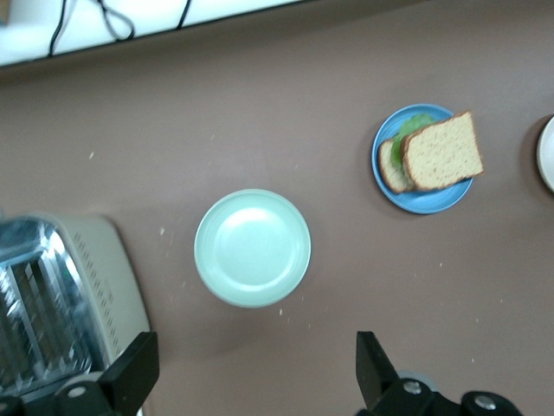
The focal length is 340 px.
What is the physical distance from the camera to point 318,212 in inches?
24.12

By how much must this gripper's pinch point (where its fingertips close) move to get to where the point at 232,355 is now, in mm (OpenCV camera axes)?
(-73, 192, 426)

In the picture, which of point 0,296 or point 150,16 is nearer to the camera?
point 0,296

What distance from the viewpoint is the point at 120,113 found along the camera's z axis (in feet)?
1.92

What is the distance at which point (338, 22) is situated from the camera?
2.047ft

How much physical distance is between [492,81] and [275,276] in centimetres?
56.5

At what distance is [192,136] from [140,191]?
0.433 ft

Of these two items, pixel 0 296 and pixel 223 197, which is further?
pixel 223 197

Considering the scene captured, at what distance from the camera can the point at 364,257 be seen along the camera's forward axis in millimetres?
618

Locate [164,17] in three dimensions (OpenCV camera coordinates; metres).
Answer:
(-0.192, -0.322, 0.552)

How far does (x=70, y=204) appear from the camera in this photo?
1.877 feet

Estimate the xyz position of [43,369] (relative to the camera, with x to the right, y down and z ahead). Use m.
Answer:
(-0.280, 0.187, 0.394)

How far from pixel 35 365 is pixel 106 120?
39.0 cm

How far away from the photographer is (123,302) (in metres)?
0.49

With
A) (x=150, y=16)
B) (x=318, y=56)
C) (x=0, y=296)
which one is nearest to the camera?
(x=0, y=296)

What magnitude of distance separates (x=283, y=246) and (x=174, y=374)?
0.961 feet

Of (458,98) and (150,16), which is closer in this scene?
(150,16)

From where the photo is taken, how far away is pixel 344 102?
62.2 cm

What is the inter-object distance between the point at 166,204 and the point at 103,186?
0.366ft

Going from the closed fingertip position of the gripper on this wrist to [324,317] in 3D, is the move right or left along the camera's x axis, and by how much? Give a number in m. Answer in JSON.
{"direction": "right", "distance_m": 0.091}

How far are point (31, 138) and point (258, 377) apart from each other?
1.876ft

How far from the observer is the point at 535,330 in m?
0.64

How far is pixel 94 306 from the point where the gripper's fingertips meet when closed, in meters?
0.33

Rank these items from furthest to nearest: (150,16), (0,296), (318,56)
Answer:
(318,56), (150,16), (0,296)

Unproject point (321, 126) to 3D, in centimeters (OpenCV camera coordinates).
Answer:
(7.7, -15.7, 61.8)

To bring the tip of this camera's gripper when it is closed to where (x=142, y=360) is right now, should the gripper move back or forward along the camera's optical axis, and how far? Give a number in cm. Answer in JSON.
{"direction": "back", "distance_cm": 3.1}

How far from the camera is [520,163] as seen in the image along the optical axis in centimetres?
65.0
